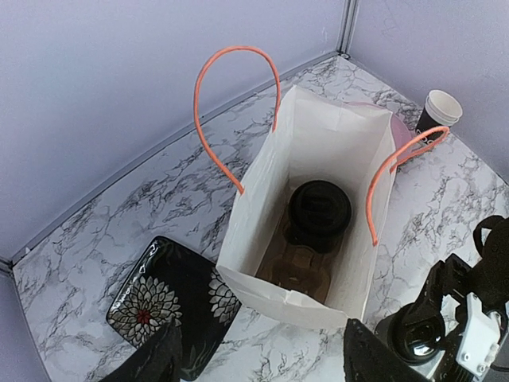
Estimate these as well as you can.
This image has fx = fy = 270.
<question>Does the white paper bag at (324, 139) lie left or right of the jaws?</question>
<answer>right</answer>
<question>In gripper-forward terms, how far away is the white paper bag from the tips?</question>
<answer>10in</answer>
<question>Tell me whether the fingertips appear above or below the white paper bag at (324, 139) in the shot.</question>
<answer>below</answer>
